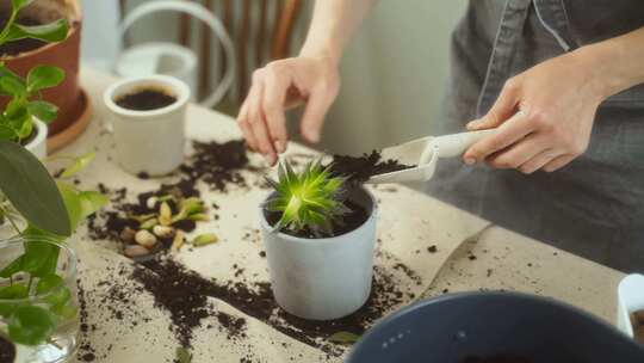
Of the two, the white ceramic pot located at <323, 268> and pixel <632, 207>, which one is farther back?
=> pixel <632, 207>
Please tell me whether the white scoop or pixel <153, 168> is farther from the camera.
=> Pixel <153, 168> is further away.
Need depth of pixel <612, 24> from the camera. Answer in cm.
=> 113.7 cm.
what is distance between the white ceramic pot located at <323, 268> and the white scoop located at <426, 155>
Answer in cm.
=> Estimated: 13.9 cm.
Can you tell how far pixel <73, 145> is from the camera (cm)?
=> 127.2 cm, roughly.
